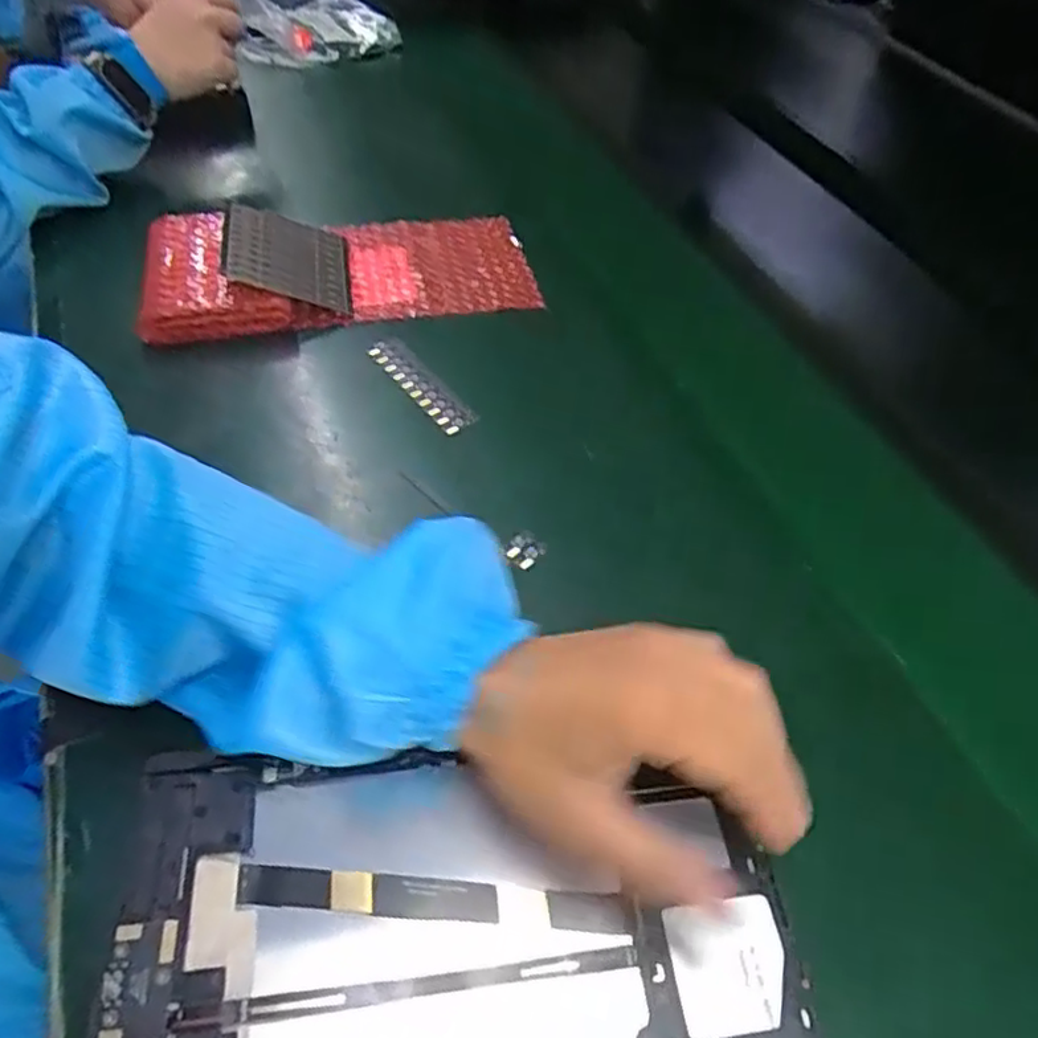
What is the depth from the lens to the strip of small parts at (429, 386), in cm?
51.1
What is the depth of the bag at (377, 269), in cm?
57.3
